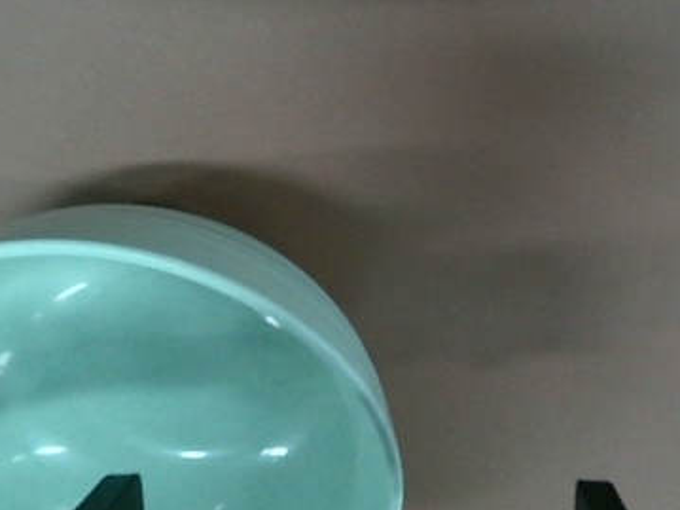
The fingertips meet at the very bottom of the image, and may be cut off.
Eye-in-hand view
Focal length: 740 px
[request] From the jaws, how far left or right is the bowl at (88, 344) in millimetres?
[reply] left: 83
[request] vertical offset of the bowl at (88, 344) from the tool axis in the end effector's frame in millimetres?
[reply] up: 21
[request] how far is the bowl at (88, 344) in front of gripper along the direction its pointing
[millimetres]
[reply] 51
